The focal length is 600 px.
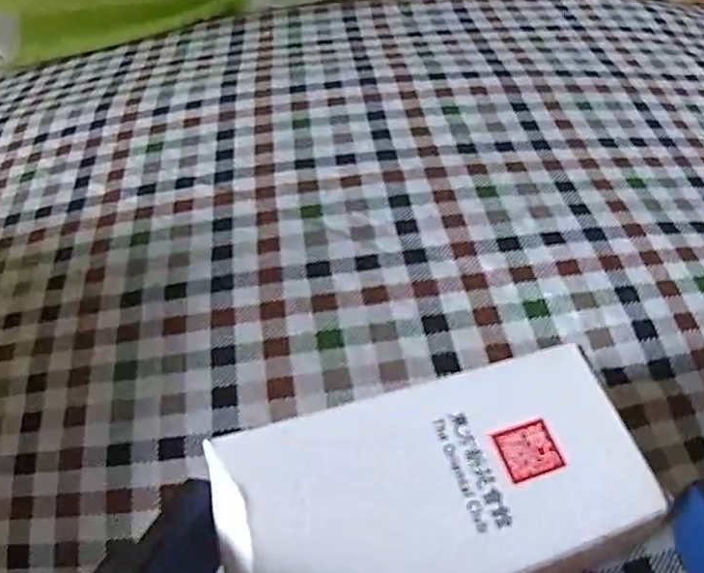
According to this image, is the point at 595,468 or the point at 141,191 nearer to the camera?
the point at 595,468

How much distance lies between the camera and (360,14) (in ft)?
0.892

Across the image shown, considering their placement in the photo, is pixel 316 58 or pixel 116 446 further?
pixel 316 58

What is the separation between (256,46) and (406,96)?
0.271 ft

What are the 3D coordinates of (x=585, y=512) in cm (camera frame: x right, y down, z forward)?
(3.9, 3.8, 8.9)

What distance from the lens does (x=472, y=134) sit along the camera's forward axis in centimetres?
20.3

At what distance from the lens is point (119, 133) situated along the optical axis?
216 millimetres

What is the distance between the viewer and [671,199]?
0.178 m

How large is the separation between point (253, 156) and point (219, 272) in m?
0.054

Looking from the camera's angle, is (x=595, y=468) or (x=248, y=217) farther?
(x=248, y=217)

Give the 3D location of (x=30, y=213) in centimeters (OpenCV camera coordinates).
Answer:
(-11.8, -2.8, 19.2)

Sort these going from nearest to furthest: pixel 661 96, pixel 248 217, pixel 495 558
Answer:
pixel 495 558
pixel 248 217
pixel 661 96

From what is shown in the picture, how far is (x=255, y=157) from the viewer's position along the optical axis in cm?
20.0

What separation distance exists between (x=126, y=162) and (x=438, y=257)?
121mm

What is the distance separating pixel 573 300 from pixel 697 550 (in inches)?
3.17

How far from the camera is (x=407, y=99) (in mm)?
218

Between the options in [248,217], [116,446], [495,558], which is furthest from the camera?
[248,217]

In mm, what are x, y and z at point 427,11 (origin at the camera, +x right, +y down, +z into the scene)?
(33, -138, 272)

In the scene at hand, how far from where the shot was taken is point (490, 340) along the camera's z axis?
5.73 inches

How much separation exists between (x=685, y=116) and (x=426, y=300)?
152mm

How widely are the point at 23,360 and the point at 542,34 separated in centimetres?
25.4

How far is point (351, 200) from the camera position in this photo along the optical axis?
183 millimetres

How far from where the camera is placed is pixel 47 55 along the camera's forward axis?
0.260 meters
